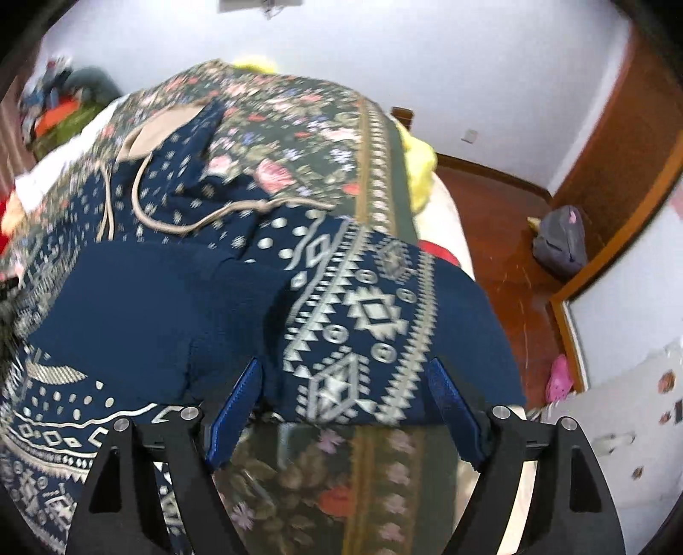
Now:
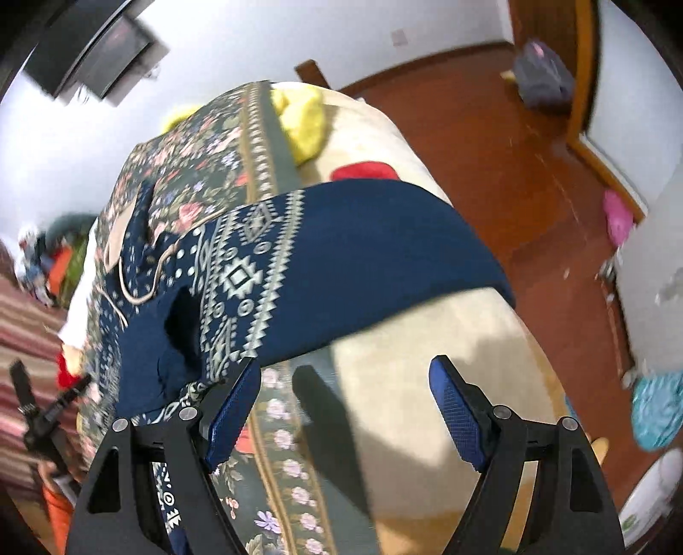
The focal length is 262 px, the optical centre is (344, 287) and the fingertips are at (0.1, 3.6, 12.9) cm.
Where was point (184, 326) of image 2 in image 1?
[277, 327]
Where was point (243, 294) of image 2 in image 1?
[382, 336]
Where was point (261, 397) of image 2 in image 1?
[382, 457]
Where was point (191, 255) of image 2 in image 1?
[293, 235]
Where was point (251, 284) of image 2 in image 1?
[392, 330]
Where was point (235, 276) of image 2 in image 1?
[371, 308]
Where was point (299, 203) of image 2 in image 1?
[430, 267]
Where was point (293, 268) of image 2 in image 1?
[437, 337]
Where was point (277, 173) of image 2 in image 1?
[395, 214]
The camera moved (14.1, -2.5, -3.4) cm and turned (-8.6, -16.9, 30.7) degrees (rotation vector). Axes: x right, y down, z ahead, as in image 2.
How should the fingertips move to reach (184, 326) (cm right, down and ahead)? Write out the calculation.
Match in image 1: (277, 327)
Lens distortion: too large to triangulate
Depth by eye ≈ 18.2 cm
Right of the camera ≈ -12.9 cm
Down from the camera ≈ 3.2 cm
Offset = (right, down, depth) - fingertips = (-12.9, 3.2, 18.2) - (0.1, 3.6, 12.9) = (-13.0, -0.4, 5.3) cm
If I closed now, would that point be between the fingertips? no
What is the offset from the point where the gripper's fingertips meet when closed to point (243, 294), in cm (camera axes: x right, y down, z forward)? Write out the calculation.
Match in image 1: (382, 336)
Lens distortion: small
Without the rotation = (382, 336) rotated by (8.6, 16.9, -30.7) degrees = (474, 250)
Disparity in x = 474 - 243 = 231 px
Pixels from centre = 474 - 344 = 130 px
Depth = (focal length * move right - pixels from centre * move ahead) / disparity = (262 * 14.1 - 130 * (-3.4)) / 231 = (3694.2 - (-442)) / 231 = 4136.2 / 231 = 17.9 cm
Right of the camera ≈ -7.2 cm
Down from the camera ≈ 0.5 cm
Offset = (right, down, depth) - fingertips = (-7.2, 0.5, 17.9) - (0.1, 3.6, 12.9) = (-7.3, -3.1, 5.0) cm
If I closed now, would that point be between the fingertips? no
